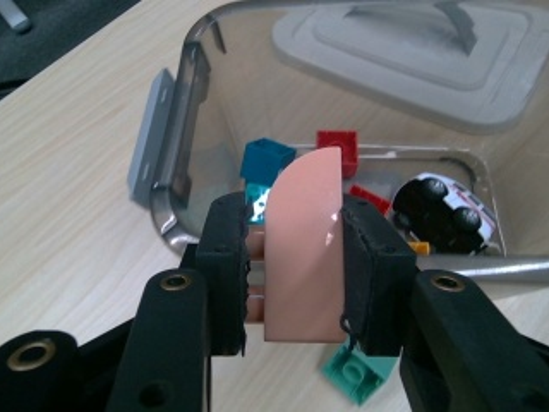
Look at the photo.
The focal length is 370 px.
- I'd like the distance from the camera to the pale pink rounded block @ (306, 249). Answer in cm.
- 10.2 centimetres.
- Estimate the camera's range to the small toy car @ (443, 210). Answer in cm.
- 24.9 centimetres.
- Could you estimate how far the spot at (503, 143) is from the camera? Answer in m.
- 0.317 metres.
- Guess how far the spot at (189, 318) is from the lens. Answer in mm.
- 63 millimetres.
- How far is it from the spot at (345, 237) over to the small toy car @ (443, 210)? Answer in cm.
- 17.6 centimetres.
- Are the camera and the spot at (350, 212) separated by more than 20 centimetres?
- No.
